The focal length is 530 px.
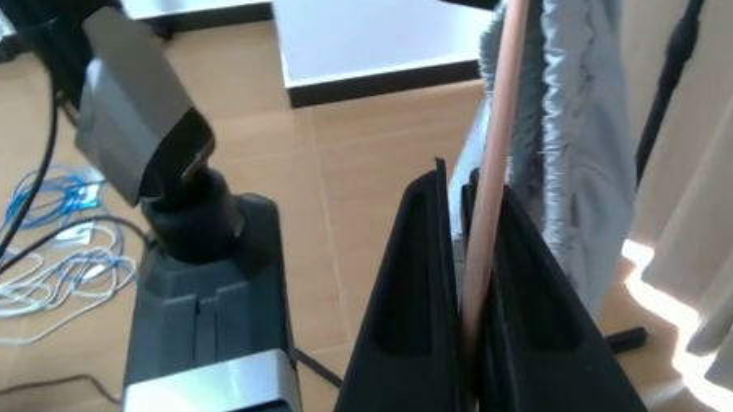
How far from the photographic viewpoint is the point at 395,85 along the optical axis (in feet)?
7.543

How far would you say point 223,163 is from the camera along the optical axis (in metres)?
2.046

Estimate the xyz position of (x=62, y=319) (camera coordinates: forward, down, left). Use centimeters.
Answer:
(153.9, 31.6, 83.3)

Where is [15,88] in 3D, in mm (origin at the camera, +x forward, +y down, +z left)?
(2528, -527, 1567)

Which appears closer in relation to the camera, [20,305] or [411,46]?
[20,305]

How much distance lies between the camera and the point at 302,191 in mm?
1898

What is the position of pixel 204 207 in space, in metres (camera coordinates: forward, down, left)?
(0.529, 0.001, 0.154)

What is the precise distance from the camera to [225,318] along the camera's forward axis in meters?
0.520

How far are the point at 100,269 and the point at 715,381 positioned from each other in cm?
164.6

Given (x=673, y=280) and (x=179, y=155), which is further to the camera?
(x=673, y=280)

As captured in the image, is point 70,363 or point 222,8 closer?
point 70,363

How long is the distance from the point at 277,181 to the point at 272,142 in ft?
0.793

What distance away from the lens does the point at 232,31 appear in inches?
110.85

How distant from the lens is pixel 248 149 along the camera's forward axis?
2107 millimetres

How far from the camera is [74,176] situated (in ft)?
6.495

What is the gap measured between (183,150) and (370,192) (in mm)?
1390

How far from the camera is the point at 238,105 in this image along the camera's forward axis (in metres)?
2.340

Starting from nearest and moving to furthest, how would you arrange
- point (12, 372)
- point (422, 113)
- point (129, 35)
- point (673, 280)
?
point (129, 35) < point (673, 280) < point (12, 372) < point (422, 113)

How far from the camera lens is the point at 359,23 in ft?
6.997

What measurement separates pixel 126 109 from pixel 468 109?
6.008ft

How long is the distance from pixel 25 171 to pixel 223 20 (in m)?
1.236

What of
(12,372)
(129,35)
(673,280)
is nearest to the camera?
(129,35)

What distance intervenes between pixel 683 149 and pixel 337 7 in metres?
1.480
